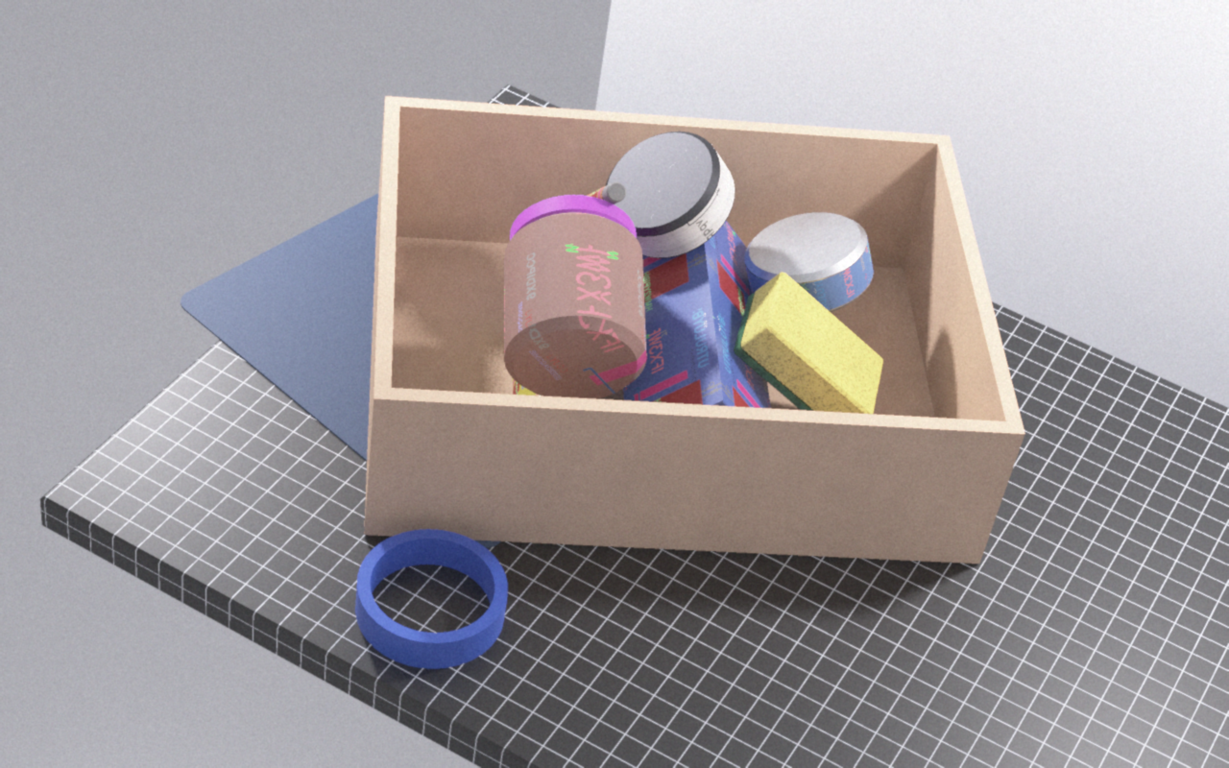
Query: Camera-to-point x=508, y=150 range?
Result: Approximately 1.60 meters.
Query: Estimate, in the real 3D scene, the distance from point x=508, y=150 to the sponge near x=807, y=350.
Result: Approximately 0.27 meters.
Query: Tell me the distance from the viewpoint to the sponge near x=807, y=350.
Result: Approximately 1.47 meters.
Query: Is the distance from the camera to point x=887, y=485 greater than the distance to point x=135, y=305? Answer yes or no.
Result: No.
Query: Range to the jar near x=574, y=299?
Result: Approximately 1.40 meters.
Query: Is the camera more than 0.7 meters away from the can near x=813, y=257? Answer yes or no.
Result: Yes.
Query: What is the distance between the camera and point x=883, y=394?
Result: Approximately 1.59 meters.
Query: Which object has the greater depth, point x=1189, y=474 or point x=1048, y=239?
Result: Point x=1048, y=239.
